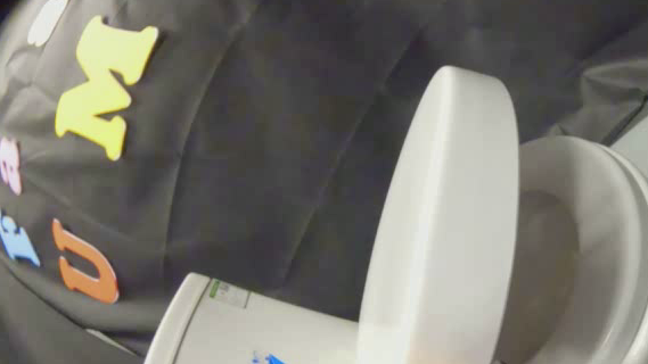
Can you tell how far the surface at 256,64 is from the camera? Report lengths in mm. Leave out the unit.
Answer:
866
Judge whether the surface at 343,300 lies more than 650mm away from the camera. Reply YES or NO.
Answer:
YES
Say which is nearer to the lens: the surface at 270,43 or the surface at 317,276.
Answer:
surface at 270,43
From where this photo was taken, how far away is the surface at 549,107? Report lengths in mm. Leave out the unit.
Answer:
830
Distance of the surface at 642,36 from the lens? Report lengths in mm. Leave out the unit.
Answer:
595
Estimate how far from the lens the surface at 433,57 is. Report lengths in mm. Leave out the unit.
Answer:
831
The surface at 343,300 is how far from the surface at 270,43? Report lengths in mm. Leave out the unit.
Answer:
917
